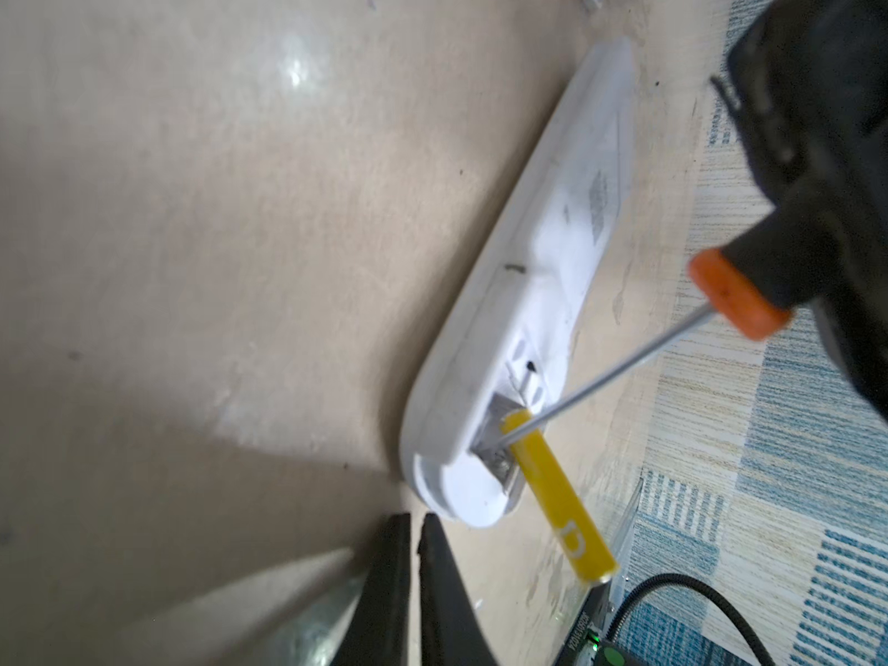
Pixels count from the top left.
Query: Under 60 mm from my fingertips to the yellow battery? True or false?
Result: true
